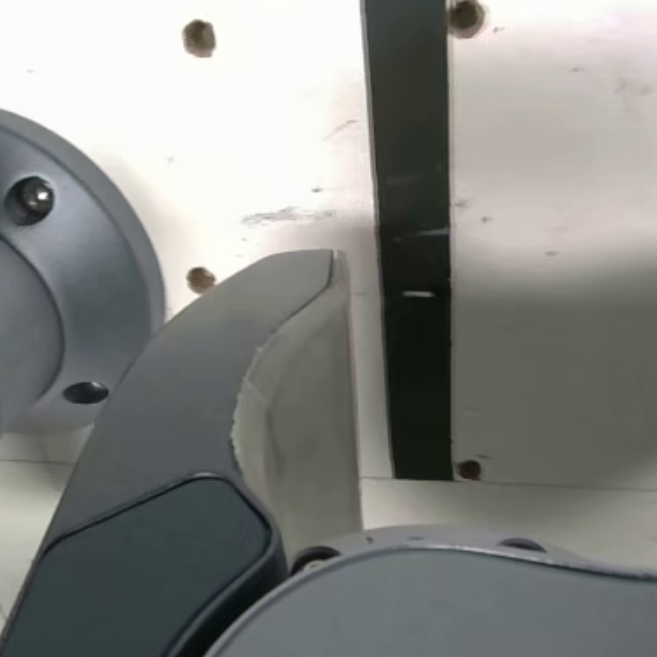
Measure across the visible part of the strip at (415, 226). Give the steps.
Physical span ≈ 1.9 cm
Endpoints: (377, 226), (450, 226)
Apparent span = 450 - 377 = 73 px
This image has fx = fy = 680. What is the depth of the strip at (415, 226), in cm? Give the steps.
Depth = focal length × physical span / apparent span = 680 × 1.9 / 73 = 17.7 cm
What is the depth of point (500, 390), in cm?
20.4
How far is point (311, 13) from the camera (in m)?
0.16
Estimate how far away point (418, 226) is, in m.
0.18
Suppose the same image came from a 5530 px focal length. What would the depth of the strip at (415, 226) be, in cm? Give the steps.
Depth = focal length × physical span / apparent span = 5530 × 1.9 / 73 = 143.9 cm
